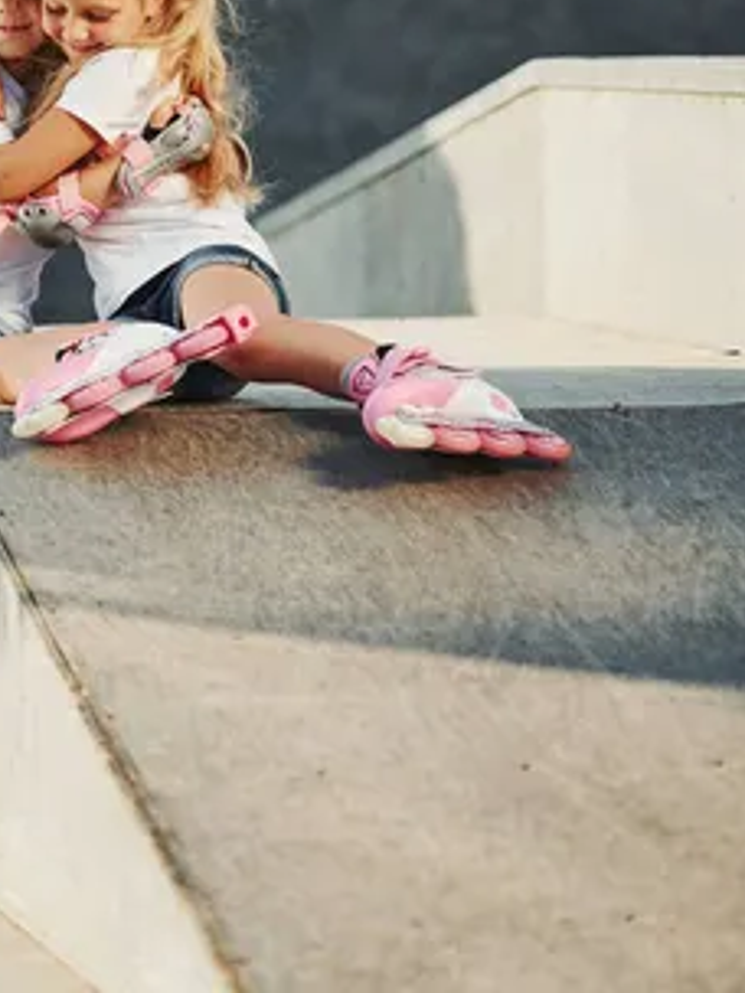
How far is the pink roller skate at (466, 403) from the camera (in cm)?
586.7
